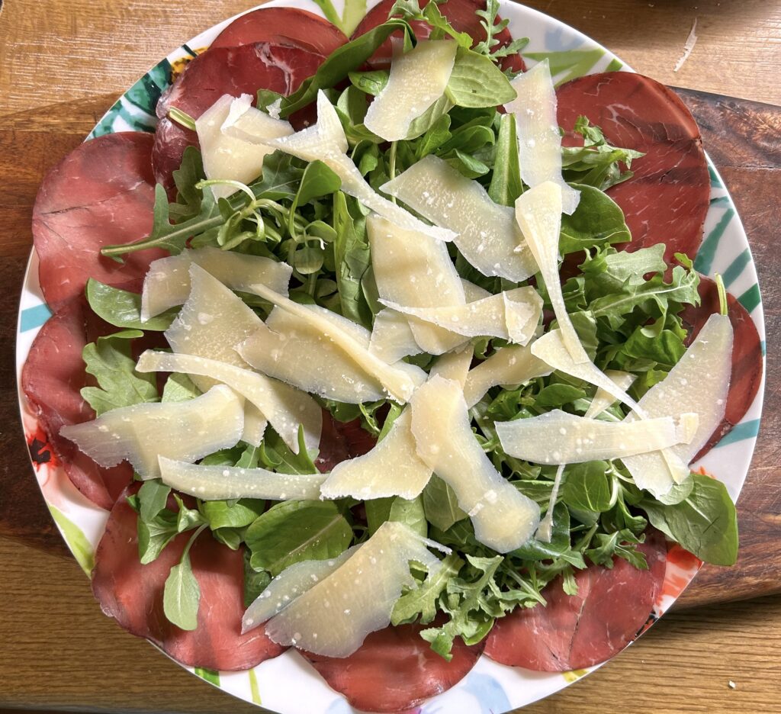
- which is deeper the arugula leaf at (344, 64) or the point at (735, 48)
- The point at (735, 48)
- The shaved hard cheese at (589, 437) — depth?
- 35.1 cm
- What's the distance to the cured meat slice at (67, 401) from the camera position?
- 37.3 cm
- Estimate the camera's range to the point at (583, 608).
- 38.0 cm
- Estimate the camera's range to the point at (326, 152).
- 34.6 cm
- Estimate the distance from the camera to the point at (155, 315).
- 36.6 cm
